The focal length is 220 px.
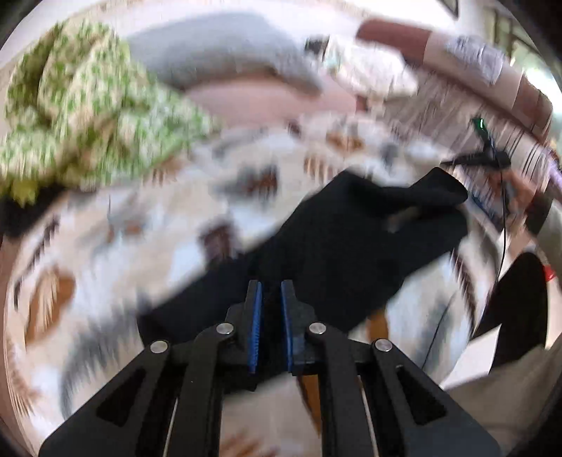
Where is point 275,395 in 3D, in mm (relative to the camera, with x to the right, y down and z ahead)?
(5, 150, 155)

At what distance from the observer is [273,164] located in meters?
0.423

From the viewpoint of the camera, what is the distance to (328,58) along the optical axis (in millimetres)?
595

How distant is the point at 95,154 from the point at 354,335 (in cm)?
52.9

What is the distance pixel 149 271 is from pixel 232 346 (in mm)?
214

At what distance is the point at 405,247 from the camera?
0.205m

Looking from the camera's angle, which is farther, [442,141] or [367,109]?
[367,109]

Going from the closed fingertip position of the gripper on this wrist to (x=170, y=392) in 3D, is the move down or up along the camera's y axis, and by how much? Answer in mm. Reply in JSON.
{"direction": "down", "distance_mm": 20}

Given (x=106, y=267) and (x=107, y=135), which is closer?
(x=106, y=267)

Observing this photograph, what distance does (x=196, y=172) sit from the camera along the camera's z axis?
38.9 cm

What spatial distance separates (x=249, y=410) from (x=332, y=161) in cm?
46.8

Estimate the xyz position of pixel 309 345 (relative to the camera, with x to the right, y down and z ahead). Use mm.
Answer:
(14, 41, 70)

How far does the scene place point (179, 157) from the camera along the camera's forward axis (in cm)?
42.4

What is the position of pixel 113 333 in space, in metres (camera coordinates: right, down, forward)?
(-0.173, 0.113, 0.173)

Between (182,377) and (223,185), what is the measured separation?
33.6cm

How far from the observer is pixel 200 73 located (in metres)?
0.432

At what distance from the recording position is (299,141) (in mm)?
507

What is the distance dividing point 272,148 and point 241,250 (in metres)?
0.296

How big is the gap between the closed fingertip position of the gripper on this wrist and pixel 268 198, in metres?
0.232

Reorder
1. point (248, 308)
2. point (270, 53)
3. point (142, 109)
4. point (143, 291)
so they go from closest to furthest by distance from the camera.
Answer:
point (248, 308)
point (143, 291)
point (142, 109)
point (270, 53)

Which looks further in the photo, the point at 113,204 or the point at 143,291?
the point at 113,204

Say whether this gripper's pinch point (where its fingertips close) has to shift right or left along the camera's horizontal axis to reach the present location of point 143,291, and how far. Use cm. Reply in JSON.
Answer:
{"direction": "left", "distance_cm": 14.9}

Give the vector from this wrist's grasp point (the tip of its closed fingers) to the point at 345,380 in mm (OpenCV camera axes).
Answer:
(22, 9, -82)

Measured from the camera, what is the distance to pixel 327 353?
0.061 m

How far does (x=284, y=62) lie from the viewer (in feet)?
1.597

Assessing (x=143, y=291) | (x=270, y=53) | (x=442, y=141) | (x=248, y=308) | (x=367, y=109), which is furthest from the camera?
(x=367, y=109)

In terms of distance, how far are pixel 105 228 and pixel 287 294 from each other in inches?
12.95
